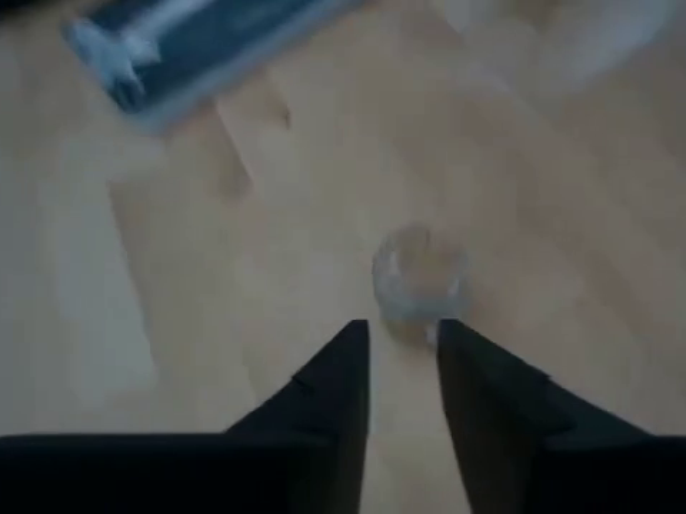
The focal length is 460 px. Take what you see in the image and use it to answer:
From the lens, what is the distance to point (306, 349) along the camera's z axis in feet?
0.769

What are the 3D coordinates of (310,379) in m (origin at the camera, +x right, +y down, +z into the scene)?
(-0.005, 0.019, 0.074)

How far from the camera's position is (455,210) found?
25.6 centimetres

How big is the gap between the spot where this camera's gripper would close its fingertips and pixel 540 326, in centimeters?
13.9

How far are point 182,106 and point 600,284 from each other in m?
0.281

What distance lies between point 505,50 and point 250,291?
22.7cm

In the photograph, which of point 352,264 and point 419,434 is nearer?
point 419,434

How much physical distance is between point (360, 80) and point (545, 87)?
118mm

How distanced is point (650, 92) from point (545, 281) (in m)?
0.145

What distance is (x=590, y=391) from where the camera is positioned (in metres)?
0.204

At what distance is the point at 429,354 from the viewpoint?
0.223 m

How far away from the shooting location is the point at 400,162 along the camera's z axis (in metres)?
0.275

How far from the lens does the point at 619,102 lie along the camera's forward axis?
27.0 cm

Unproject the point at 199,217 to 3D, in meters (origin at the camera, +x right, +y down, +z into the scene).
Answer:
(-0.086, -0.024, 0.282)

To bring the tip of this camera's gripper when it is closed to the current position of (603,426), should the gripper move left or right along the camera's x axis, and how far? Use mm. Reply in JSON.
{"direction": "right", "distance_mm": 19}

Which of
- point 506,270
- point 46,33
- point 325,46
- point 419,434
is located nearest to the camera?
point 419,434

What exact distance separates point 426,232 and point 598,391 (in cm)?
11.3

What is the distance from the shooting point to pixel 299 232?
0.871ft

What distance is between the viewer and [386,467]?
20.4 cm

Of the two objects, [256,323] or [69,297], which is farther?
[69,297]

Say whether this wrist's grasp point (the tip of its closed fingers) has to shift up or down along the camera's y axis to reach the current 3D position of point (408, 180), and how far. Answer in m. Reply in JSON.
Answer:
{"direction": "up", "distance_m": 0.063}

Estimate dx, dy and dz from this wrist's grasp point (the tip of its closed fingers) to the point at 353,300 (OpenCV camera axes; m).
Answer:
(-0.009, 0.004, 0.133)

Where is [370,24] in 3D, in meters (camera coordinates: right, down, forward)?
(0.020, -0.167, 0.332)

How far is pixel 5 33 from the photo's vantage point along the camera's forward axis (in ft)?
1.300

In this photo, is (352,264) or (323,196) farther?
(323,196)

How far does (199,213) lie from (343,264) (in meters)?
0.097

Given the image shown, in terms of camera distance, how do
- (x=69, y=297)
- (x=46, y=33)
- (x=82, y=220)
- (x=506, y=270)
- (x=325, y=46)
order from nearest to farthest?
(x=506, y=270) → (x=69, y=297) → (x=82, y=220) → (x=325, y=46) → (x=46, y=33)
